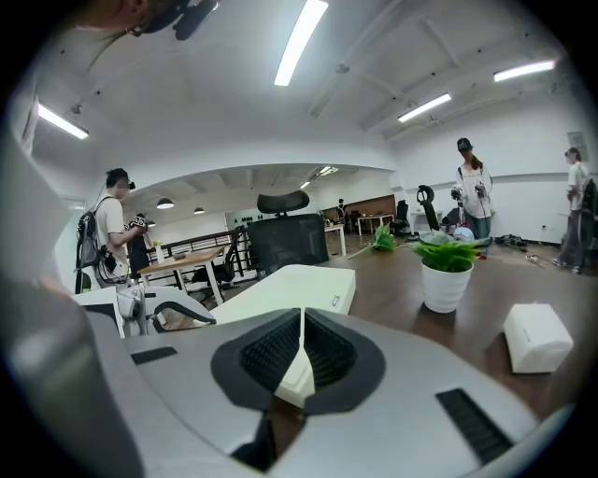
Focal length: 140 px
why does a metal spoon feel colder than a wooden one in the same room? metal conducts heat away from your hand faster than wood does, so it feels colder.
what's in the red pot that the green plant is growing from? the pot is white, not red, and i can't see what's inside it besides the plant.
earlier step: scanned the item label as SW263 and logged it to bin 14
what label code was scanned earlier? the label scanned earlier was SW263.
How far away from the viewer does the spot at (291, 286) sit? roughly 0.32 m
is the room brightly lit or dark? it's brightly lit, with long white light strips on the ceiling.
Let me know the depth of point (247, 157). roughly 2.28 m
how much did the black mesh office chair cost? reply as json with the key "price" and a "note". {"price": null, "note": "can't tell the price from a photo"}
